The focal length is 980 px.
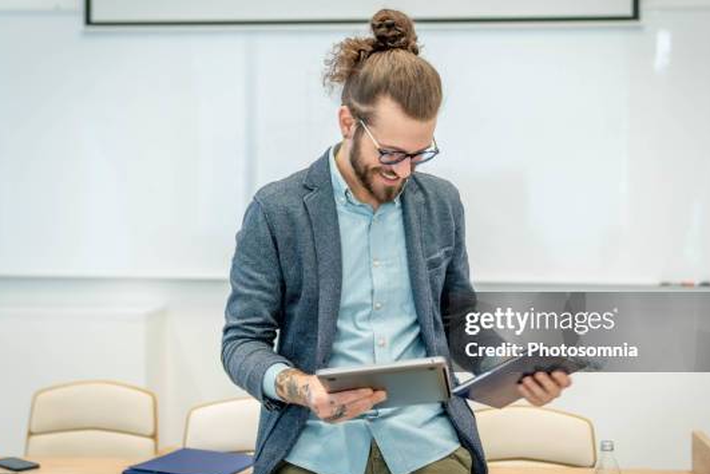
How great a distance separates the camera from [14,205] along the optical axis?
15.0 feet

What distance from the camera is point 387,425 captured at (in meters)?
1.88

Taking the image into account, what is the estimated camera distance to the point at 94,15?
4507 millimetres

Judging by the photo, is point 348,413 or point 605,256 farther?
point 605,256

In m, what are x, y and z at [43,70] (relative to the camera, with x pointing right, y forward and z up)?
(-1.43, 4.55, 0.77)

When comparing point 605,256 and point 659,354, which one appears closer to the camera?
point 659,354

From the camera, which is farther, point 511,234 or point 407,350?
point 511,234

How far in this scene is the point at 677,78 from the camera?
4.26m

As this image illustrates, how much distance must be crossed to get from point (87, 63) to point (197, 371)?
1.50 metres

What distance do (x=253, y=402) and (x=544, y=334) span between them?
130 centimetres

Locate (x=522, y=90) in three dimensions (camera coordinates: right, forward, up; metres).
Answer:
(0.74, 4.33, 0.65)

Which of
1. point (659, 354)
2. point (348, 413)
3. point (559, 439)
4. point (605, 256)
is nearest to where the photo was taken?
point (348, 413)

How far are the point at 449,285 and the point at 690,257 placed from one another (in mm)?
2470

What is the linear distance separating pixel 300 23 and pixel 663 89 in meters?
1.63

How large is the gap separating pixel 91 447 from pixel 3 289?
4.08 feet

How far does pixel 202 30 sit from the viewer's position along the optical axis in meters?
4.46

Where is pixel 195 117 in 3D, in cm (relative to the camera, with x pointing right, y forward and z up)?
(-73, 449, 55)

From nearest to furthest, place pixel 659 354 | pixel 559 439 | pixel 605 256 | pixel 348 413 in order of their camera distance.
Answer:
pixel 348 413 < pixel 659 354 < pixel 559 439 < pixel 605 256

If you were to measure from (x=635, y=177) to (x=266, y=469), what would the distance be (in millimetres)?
2868

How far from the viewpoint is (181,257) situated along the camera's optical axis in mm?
4529

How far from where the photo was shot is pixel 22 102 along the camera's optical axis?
457 cm

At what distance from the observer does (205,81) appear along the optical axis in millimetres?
4487

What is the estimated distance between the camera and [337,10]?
14.5 ft
